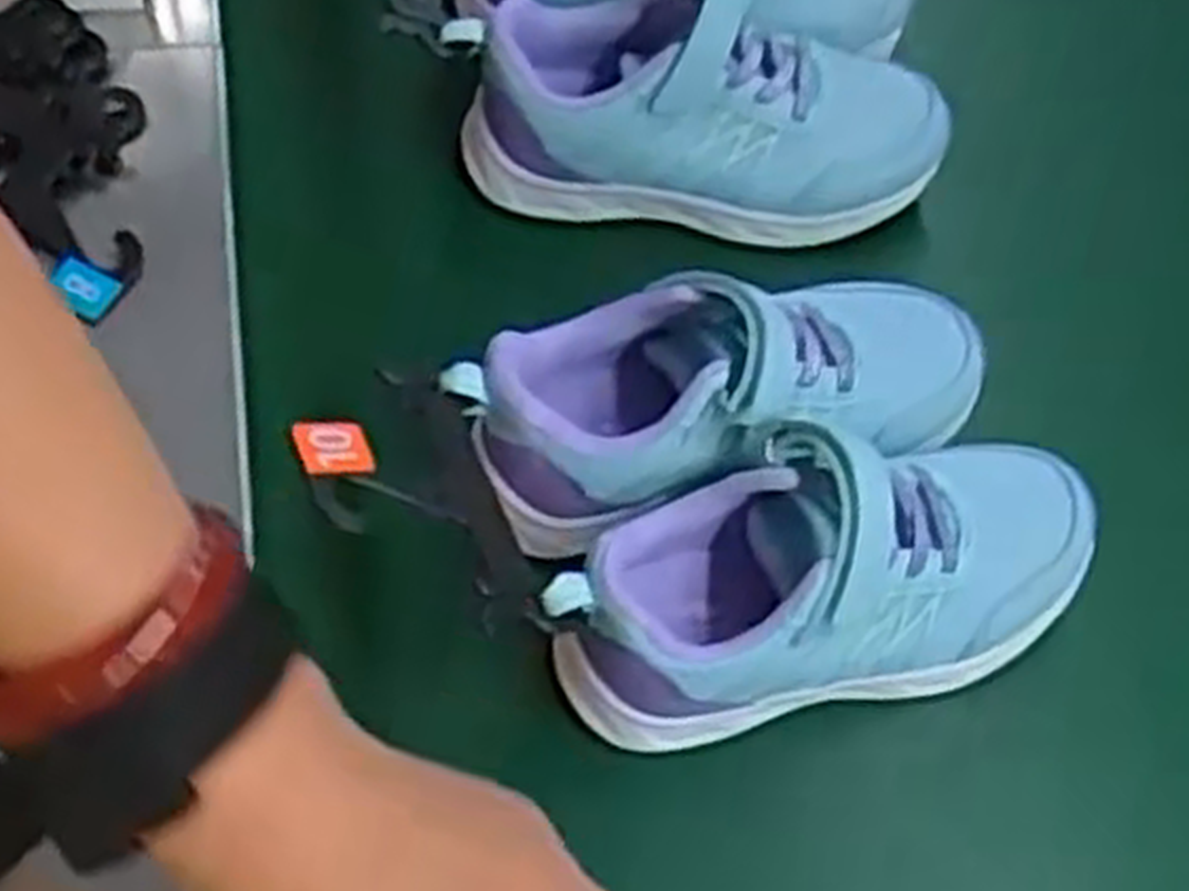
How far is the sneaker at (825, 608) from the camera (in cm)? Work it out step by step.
Edges: (552, 636), (1098, 517)
Actual size parallel to the image plane ≈ 17.9 cm
Apparent size = √((1098 - 552)² + (636 - 517)²) = 559 px
Focal length ≈ 1530 px
Depth = focal length × actual size / apparent size = 1530 × 17.9 / 559 = 49.0 cm
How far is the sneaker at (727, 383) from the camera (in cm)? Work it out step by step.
Edges: (479, 458), (967, 314)
Actual size parallel to the image plane ≈ 17.5 cm
Apparent size = √((967 - 479)² + (458 - 314)²) = 509 px
Depth = focal length × actual size / apparent size = 1530 × 17.5 / 509 = 52.6 cm
